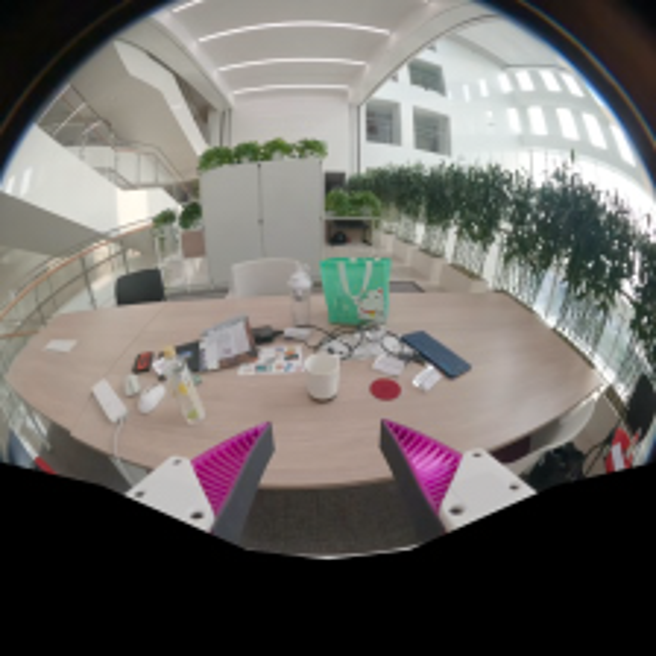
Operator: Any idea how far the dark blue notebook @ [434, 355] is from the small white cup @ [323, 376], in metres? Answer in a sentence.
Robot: Going straight from the dark blue notebook @ [434, 355] to the small white cup @ [323, 376] covers 0.430 m.
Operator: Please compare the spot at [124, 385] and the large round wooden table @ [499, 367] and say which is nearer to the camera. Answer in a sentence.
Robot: In this photo, of the spot at [124, 385] and the large round wooden table @ [499, 367], the one closer to the camera is the spot at [124, 385].
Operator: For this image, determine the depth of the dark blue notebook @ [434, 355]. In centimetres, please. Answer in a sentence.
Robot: The camera is separated from the dark blue notebook @ [434, 355] by 82.4 cm.
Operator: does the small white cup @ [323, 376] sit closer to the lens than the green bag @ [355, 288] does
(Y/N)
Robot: Y.
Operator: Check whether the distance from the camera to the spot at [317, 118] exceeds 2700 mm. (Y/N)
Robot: Y.
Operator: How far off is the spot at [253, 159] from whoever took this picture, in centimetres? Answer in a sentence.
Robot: The depth of the spot at [253, 159] is 259.9 cm.
